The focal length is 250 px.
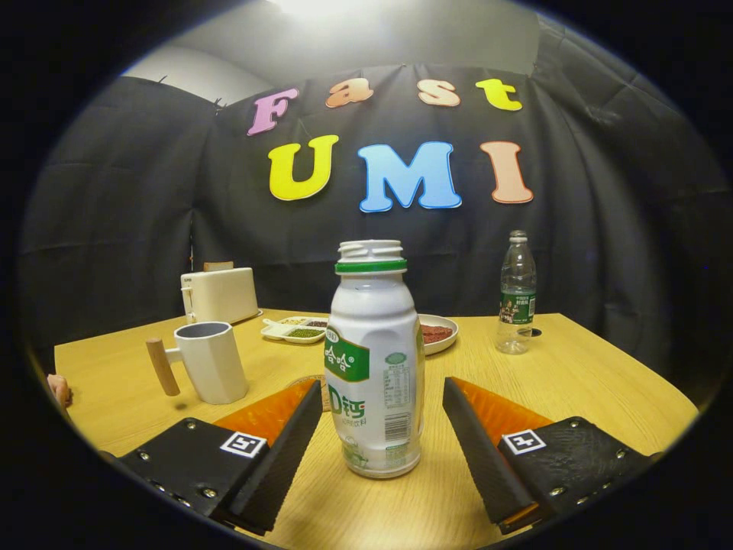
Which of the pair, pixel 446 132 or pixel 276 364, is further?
pixel 446 132

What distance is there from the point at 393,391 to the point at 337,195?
0.91m

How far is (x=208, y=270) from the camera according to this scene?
2.176 ft

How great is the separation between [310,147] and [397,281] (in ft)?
3.52

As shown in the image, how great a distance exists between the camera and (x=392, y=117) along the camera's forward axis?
85.6 centimetres

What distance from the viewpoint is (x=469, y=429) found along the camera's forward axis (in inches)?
3.34

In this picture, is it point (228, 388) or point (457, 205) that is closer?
point (228, 388)

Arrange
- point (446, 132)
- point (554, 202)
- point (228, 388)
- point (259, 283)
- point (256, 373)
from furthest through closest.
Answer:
point (259, 283)
point (446, 132)
point (554, 202)
point (256, 373)
point (228, 388)

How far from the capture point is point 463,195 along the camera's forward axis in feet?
2.65

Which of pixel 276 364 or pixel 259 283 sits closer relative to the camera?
pixel 276 364

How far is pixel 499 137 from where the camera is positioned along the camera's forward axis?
0.76 m

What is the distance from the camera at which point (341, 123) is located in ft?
2.98

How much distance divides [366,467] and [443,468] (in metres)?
0.07

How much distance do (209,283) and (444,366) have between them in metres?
0.63

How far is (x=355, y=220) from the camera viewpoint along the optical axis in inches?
35.41

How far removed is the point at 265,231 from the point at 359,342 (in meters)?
1.01

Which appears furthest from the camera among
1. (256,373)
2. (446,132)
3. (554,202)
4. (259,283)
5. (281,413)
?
(259,283)

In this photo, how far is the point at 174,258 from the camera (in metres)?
1.01

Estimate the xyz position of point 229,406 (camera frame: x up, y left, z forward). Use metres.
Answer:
(-0.179, 0.171, 0.229)

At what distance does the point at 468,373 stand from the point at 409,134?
969 millimetres

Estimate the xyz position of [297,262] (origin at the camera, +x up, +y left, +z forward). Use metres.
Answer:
(0.058, 0.273, 0.963)

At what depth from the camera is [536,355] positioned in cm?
31.7

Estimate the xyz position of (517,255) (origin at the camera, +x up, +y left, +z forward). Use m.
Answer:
(0.039, -0.242, 0.351)
